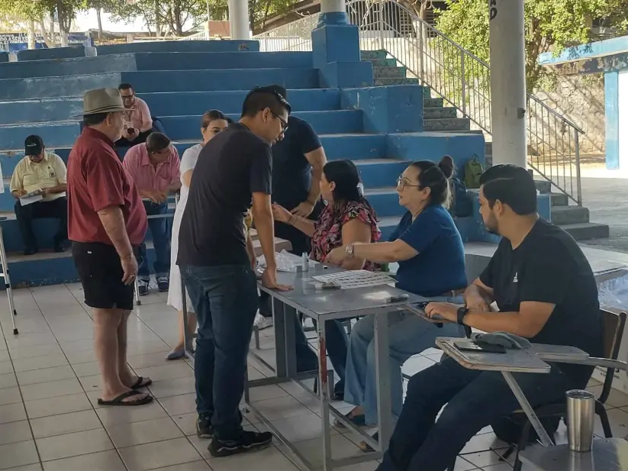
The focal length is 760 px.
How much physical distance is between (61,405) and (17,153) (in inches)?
217

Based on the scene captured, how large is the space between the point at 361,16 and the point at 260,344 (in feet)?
34.6

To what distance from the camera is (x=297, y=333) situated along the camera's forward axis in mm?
4324

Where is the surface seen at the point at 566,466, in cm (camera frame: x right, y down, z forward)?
(65, 59, 194)

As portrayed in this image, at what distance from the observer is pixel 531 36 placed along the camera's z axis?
58.1 ft

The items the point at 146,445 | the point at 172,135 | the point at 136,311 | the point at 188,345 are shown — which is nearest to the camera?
the point at 146,445

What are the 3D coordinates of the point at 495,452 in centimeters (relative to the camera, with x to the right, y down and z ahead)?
(80, 96, 334)

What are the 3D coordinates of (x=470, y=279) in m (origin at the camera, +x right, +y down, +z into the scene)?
(0.92, 0.26, 4.46)

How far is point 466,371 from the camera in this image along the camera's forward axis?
9.06ft

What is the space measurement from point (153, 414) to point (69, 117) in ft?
22.8

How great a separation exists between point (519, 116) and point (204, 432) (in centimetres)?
554

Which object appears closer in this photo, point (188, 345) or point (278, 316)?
point (278, 316)

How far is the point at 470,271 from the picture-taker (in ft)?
14.7

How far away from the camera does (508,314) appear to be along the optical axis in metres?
2.63

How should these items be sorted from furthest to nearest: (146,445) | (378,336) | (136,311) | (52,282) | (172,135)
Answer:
(172,135)
(52,282)
(136,311)
(146,445)
(378,336)

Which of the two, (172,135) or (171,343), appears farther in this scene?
(172,135)

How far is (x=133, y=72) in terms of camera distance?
10484 mm

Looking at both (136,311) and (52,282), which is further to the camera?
(52,282)

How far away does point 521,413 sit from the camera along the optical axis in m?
2.63

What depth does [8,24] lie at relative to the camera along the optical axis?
35.9 m

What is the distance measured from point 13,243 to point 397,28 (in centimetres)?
788

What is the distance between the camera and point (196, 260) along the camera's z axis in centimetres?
326

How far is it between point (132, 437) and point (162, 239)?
3.77 meters
